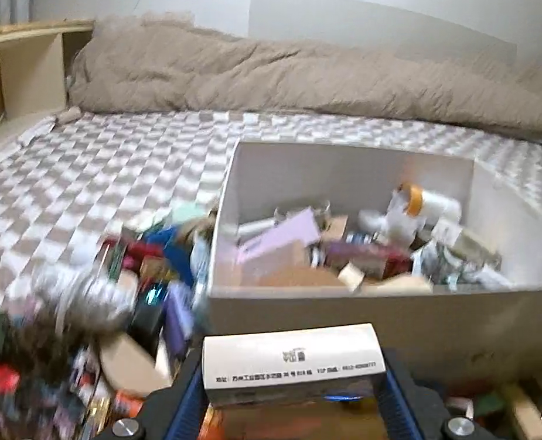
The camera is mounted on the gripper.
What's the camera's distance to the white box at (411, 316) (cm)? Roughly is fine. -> 19cm
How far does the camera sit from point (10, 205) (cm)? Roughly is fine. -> 46cm
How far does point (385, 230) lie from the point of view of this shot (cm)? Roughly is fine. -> 40cm
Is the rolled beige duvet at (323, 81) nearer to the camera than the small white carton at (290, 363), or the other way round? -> the small white carton
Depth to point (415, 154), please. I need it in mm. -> 409mm
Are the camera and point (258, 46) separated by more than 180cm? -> no
